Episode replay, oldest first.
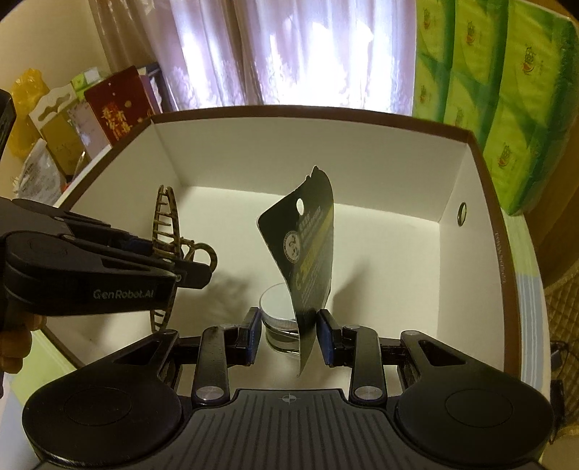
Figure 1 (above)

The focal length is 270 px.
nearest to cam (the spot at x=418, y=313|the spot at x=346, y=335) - the spot at x=346, y=335
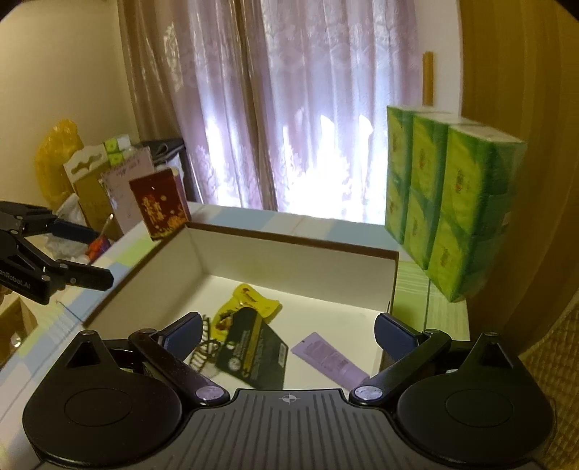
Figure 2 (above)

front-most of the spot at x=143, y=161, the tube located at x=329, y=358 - the tube located at x=329, y=358
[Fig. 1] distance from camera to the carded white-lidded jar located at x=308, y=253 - 106 millimeters
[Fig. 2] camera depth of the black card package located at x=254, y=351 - 286 millimeters
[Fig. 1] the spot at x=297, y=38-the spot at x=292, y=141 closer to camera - the spot at x=292, y=141
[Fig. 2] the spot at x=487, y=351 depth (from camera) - 68 millimeters
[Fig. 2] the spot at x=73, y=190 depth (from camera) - 1127 millimeters
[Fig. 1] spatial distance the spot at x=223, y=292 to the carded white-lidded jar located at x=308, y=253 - 161 millimeters
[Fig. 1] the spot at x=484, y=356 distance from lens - 105 millimeters
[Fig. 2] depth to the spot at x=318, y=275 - 385 millimeters
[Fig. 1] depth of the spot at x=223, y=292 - 246 millimeters
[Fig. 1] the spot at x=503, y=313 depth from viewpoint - 99 millimeters
